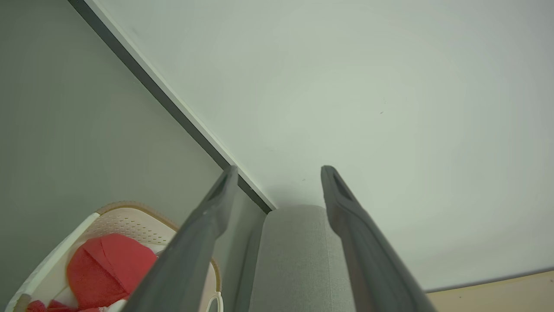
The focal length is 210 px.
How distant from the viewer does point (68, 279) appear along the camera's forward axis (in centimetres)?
34.2

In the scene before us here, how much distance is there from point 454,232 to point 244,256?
97.6 cm

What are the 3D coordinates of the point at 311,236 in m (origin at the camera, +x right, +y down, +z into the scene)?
(0.099, 0.221, 0.640)

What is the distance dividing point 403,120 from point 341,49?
0.296 m

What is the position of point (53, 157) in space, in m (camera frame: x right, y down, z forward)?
(-0.440, -0.014, 0.380)

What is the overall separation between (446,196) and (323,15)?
0.814m

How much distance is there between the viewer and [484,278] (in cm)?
119.6

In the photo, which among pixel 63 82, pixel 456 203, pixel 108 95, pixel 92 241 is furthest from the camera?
pixel 456 203

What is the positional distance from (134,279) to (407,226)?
1036mm

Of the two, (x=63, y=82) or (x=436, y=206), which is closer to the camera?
(x=63, y=82)

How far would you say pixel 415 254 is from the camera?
3.579 feet

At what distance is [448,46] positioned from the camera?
51.1 centimetres

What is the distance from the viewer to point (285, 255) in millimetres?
621

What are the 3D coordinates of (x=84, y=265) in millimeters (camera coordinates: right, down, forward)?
(-357, 185, 359)

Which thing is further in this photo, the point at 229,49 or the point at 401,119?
the point at 401,119

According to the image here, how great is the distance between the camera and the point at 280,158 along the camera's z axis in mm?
750

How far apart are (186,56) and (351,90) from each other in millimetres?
466

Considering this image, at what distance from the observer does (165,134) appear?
0.643 meters

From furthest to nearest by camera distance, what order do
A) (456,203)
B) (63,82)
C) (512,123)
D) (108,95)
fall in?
(456,203)
(512,123)
(108,95)
(63,82)

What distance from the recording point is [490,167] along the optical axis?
0.719 m

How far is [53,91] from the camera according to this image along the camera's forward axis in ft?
1.349

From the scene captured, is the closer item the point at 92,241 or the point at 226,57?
the point at 92,241

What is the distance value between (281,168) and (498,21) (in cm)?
70.4
